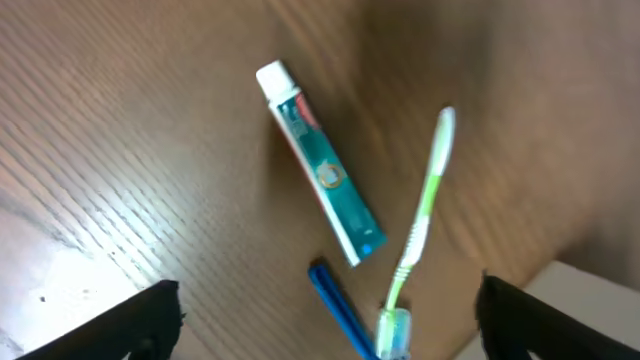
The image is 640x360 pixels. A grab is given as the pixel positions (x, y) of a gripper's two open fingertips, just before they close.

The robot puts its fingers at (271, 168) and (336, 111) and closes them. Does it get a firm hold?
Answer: Yes

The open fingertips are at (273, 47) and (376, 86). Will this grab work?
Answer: No

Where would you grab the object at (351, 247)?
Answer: [[293, 187], [348, 151]]

